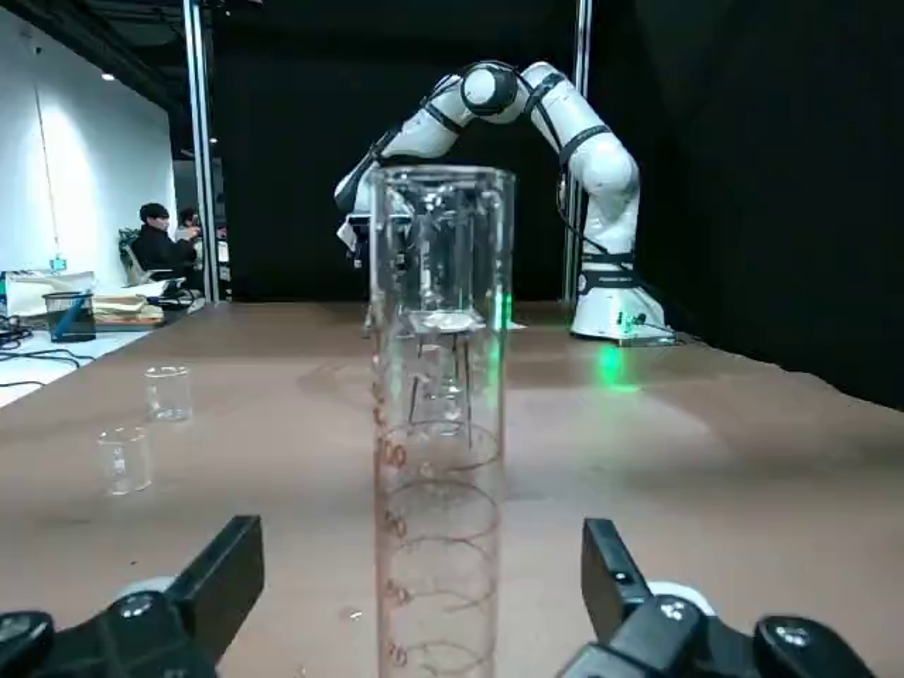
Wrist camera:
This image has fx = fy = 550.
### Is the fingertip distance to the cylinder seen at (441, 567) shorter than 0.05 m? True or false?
True

